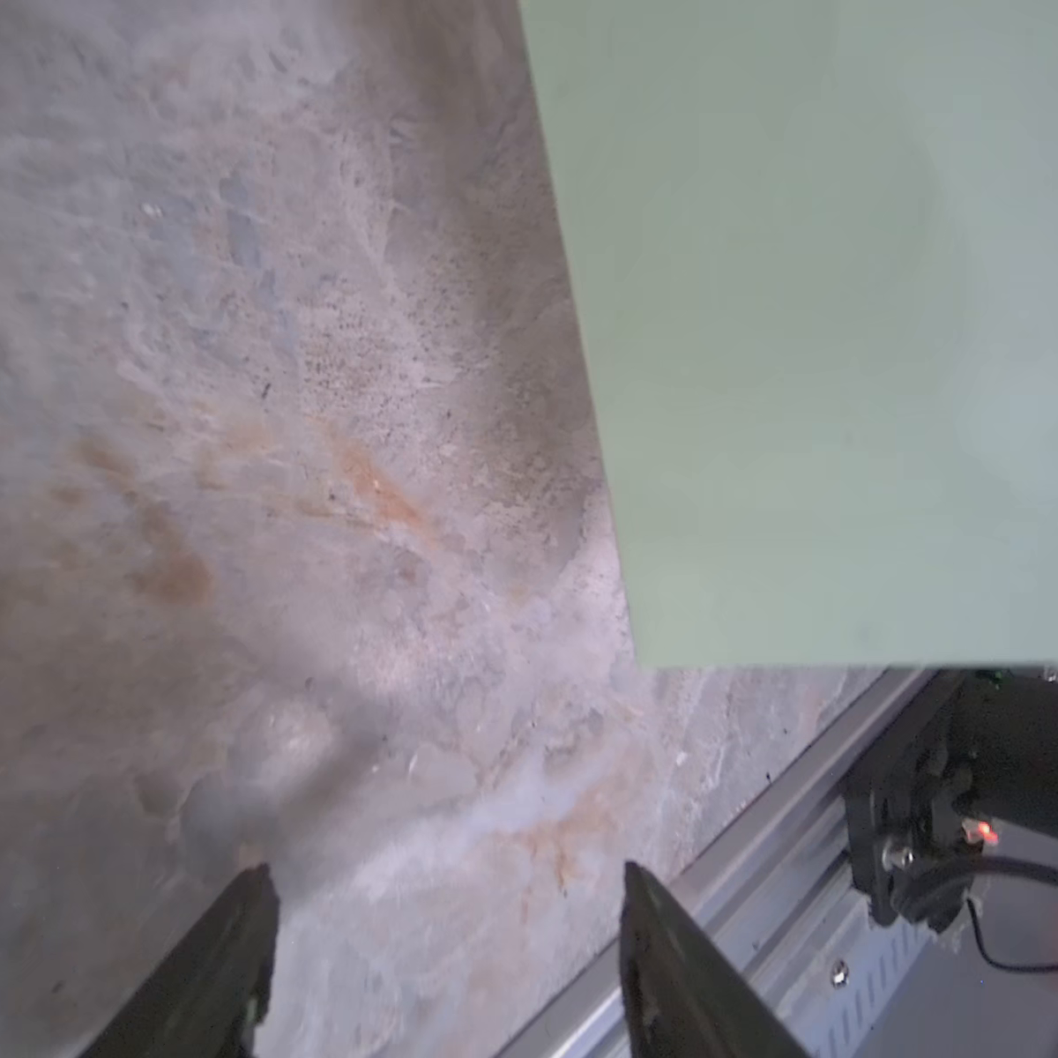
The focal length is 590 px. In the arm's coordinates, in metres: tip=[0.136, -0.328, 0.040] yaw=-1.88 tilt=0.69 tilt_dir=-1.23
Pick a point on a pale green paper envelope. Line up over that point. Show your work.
Pale green paper envelope: at (911, 428)
Going straight down, the gripper lands at: (363, 798)
Offset right in the picture ≈ 0.050 m
Offset up in the picture ≈ 0.066 m
Picture right, in the arm's axes = (cos(yaw), sin(yaw)) = (cos(-1.88), sin(-1.88)) = (-0.304, -0.953)
Picture up, in the arm's axes = (-sin(yaw), cos(yaw)) = (0.953, -0.304)
Move = offset right × picture right + offset up × picture up = 0.050 × (-0.304, -0.953) + 0.066 × (0.953, -0.304) = (0.048, -0.068) m
Target = tip + move = (0.136, -0.328) + (0.048, -0.068) = (0.184, -0.396) m
Length of the move = √(0.048² + (-0.068)²) = 0.083 m
Lined up before moving (within 0.02 m)? 0.083 ≥ 0.02, so no
